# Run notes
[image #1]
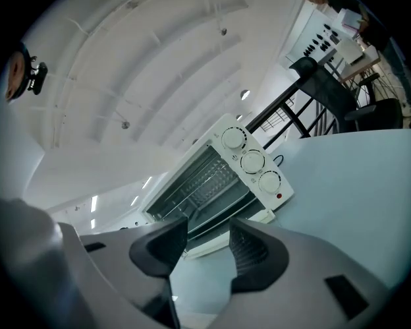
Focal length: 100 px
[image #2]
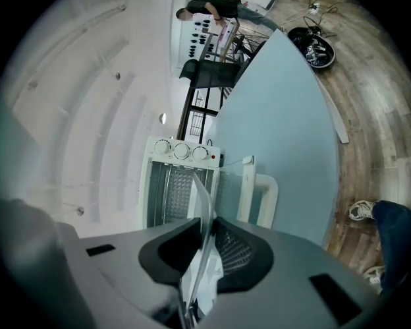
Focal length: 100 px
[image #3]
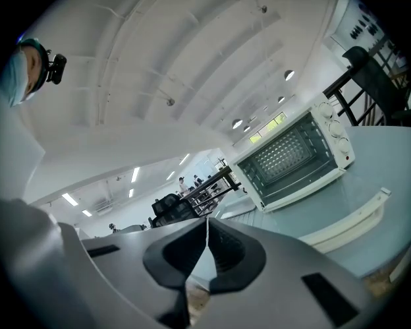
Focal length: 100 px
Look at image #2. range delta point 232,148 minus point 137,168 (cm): -383
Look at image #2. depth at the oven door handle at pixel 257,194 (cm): 16
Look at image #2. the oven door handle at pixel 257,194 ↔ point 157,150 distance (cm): 30
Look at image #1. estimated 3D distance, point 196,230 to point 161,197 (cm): 19
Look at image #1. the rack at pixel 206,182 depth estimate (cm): 50
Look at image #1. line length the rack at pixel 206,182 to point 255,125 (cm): 62
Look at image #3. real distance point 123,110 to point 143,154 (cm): 135
